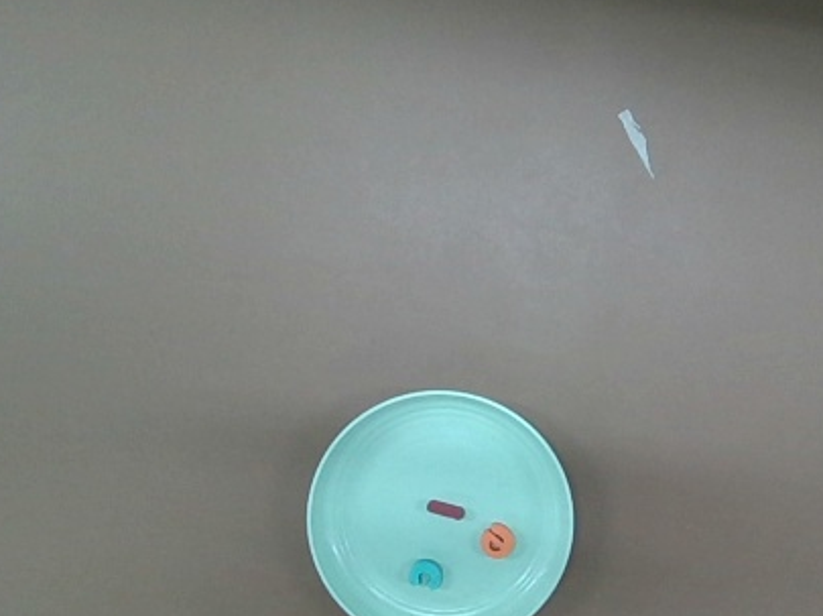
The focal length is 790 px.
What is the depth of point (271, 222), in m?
0.589
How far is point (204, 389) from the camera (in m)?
0.598
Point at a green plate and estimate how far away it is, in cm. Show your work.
Location: (458, 450)
Edge pixels: (307, 520), (572, 520)
Size in the image = 572 − 307 = 265 px
True size ≈ 19.7 cm
Distance from the camera = focal length × true size ÷ size in the image = 790 × 19.7 ÷ 265 = 58.7 cm
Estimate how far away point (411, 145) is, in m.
0.586
